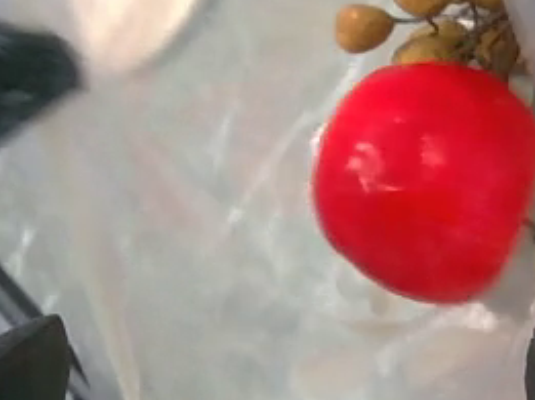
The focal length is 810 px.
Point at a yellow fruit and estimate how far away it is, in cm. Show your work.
Position in the image: (365, 25)
Edges: (335, 28), (392, 28)
Size in the image = 392 - 335 = 57 px
Real size: about 2.4 cm
Depth = focal length * real size / size in the image = 810 * 2.4 / 57 = 34.1 cm
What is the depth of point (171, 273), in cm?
49.7
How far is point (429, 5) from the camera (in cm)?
29.7
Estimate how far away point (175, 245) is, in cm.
49.5
